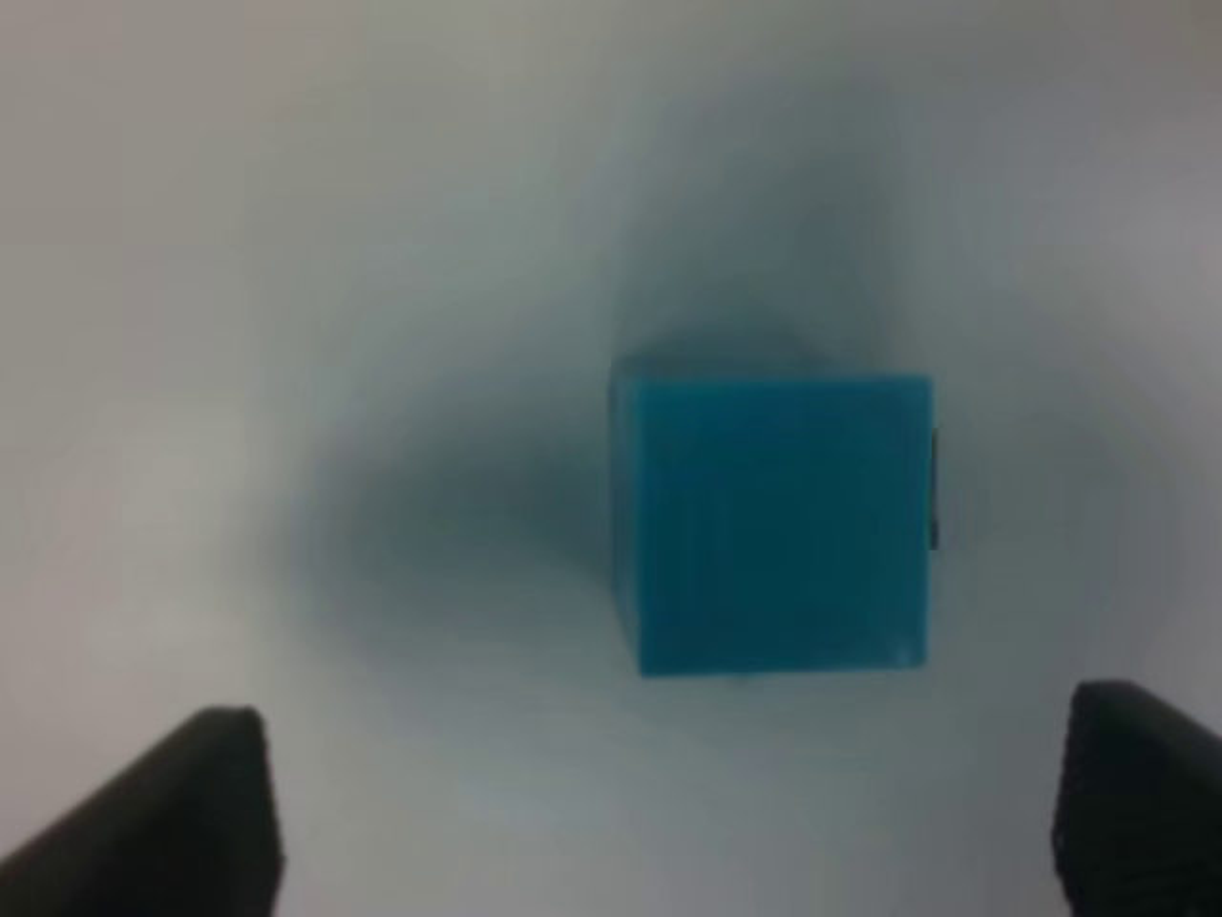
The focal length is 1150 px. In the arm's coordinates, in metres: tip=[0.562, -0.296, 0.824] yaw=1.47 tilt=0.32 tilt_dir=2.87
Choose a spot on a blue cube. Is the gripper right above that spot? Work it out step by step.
Blue cube: pixel (774, 518)
Spot straight below the gripper: (626, 671)
Error right in the picture ≈ 0.019 m
Error up in the picture ≈ 0.021 m
Picture right, in the arm's axes = (cos(yaw), sin(yaw)) = (cos(1.47), sin(1.47)) = (0.101, 0.995)
Picture up, in the arm's axes = (-sin(yaw), cos(yaw)) = (-0.995, 0.101)
Move = error right × picture right + error up × picture up = 0.019 × (0.101, 0.995) + 0.021 × (-0.995, 0.101) = (-0.019, 0.021) m
Goal = tip + move = (0.562, -0.296) + (-0.019, 0.021) = (0.543, -0.275) m
Length of the move = √((-0.019)² + 0.021²) = 0.028 m
Lined up (within 0.02 m)? 0.028 ≥ 0.02, so no
